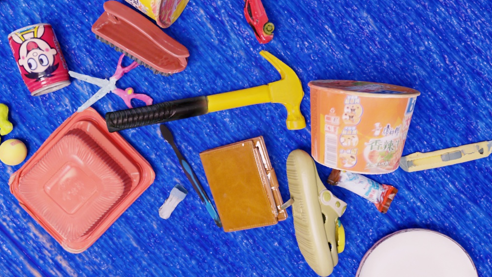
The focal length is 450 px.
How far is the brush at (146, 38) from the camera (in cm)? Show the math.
Opposite edges: (100, 15), (185, 67)
Physical size parallel to the image plane ≈ 14.6 cm
Size in the image = √((185 - 100)² + (67 - 15)²) = 100 px
Depth = focal length × physical size / size in the image = 450 × 14.6 / 100 = 65.7 cm
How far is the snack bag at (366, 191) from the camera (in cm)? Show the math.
Opposite edges: (331, 170), (391, 202)
Physical size parallel to the image plane ≈ 10.5 cm
Size in the image = √((391 - 331)² + (202 - 170)²) = 68 px
Depth = focal length × physical size / size in the image = 450 × 10.5 / 68 = 69.5 cm
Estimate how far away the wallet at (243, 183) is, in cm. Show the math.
Opposite edges: (231, 143), (257, 227)
Physical size parallel to the image plane ≈ 13.2 cm
Size in the image = √((257 - 231)² + (227 - 143)²) = 88 px
Depth = focal length × physical size / size in the image = 450 × 13.2 / 88 = 67.5 cm
